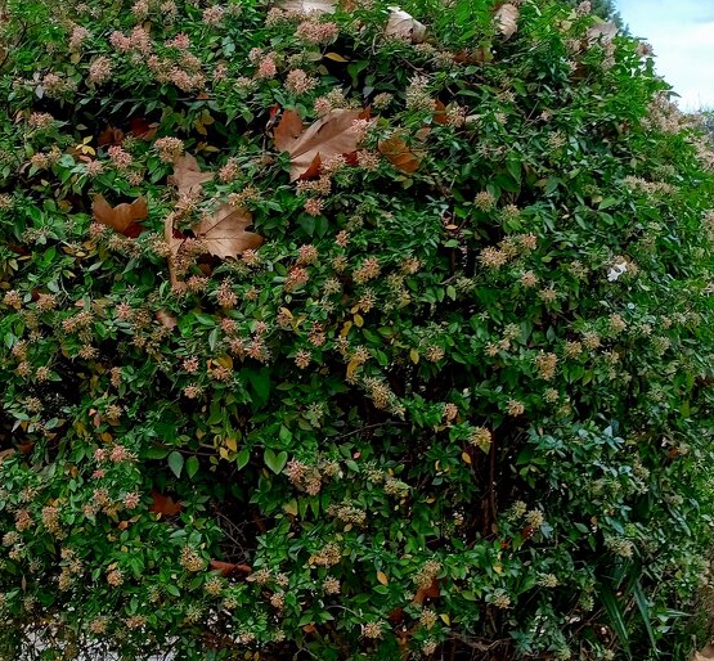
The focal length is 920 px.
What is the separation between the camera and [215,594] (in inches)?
90.7

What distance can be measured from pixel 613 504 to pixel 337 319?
37.2 inches

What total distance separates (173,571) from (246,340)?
24.3 inches

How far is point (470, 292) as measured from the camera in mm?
2381

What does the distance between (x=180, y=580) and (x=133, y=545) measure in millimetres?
149

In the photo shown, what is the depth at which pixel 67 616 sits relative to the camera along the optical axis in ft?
8.11

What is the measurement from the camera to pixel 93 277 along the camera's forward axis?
2.40m

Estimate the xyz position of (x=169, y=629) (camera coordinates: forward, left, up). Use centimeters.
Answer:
(242, 50, -79)

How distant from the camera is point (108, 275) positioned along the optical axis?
2.40 metres

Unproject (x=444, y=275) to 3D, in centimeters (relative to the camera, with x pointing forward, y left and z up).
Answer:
(240, -23, 14)

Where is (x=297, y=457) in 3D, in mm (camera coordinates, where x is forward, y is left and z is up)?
(2255, 146, -310)

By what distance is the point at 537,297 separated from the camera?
241 centimetres

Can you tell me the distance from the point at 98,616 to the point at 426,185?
4.63 feet

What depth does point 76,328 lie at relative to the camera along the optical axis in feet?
7.60

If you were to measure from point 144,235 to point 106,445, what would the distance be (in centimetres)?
54

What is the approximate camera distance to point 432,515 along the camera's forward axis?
2.42 metres

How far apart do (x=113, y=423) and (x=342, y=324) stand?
0.64 m

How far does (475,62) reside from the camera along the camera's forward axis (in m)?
2.56
